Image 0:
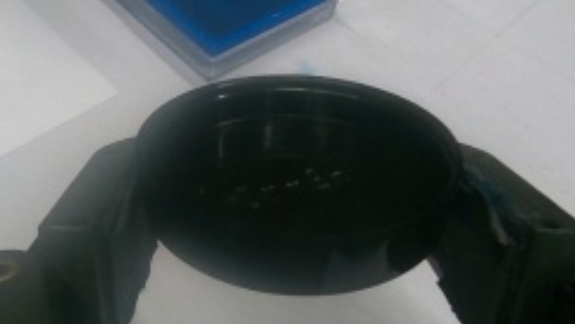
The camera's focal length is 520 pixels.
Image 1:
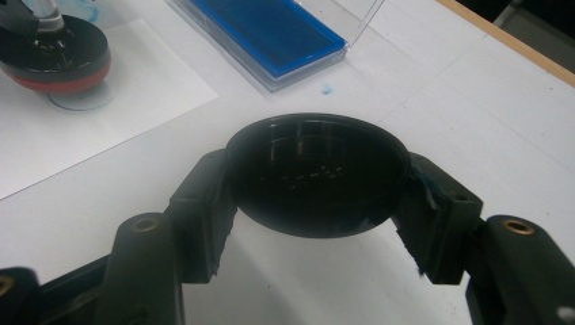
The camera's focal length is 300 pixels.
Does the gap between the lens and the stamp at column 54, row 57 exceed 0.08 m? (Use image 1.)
Yes.
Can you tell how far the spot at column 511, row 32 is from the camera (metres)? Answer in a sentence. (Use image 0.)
The distance between the lens and the spot at column 511, row 32 is 0.302 m.
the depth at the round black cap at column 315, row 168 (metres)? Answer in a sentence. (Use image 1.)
The z-distance from the camera to the round black cap at column 315, row 168 is 0.092 m.
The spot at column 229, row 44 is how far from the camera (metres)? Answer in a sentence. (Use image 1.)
The camera is separated from the spot at column 229, row 44 by 0.227 m.
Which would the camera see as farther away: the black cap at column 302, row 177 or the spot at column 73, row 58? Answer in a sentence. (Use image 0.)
Of the black cap at column 302, row 177 and the spot at column 73, row 58, the more distant from the viewpoint is the spot at column 73, row 58.
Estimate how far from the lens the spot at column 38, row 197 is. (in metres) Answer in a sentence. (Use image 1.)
The spot at column 38, row 197 lies at roughly 0.143 m from the camera.
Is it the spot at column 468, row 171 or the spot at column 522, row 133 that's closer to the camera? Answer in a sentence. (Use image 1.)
Looking at the spot at column 468, row 171 and the spot at column 522, row 133, the camera sits closer to the spot at column 468, row 171.
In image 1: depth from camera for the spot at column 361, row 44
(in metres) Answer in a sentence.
The range from the camera to the spot at column 361, row 44 is 0.285 m.
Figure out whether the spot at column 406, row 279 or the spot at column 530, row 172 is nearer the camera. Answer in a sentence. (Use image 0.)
For the spot at column 530, row 172 versus the spot at column 406, row 279, closer to the camera is the spot at column 406, row 279.
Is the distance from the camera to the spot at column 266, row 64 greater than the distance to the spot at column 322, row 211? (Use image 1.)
Yes.
